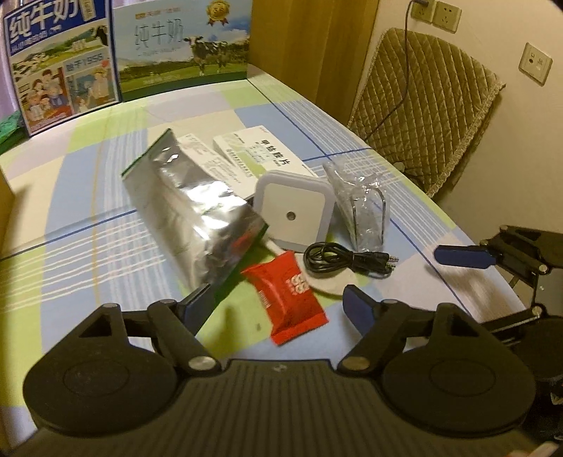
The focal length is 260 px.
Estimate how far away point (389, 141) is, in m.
0.77
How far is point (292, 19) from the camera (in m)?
0.56
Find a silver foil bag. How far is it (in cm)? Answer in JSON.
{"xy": [195, 218], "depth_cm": 19.0}
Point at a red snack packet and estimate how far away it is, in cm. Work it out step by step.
Location: (287, 293)
Opposite edges: (268, 261), (302, 334)
Size in pixels = √((302 − 268)² + (334 − 261)²) = 81 px
True size ≈ 5.9 cm
Depth = focal length × true size / size in pixels = 260 × 5.9 / 81 = 18.9 cm
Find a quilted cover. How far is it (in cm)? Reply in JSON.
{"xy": [422, 105], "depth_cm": 62.4}
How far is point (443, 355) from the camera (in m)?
0.06
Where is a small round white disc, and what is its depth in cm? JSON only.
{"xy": [330, 281], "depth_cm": 21.3}
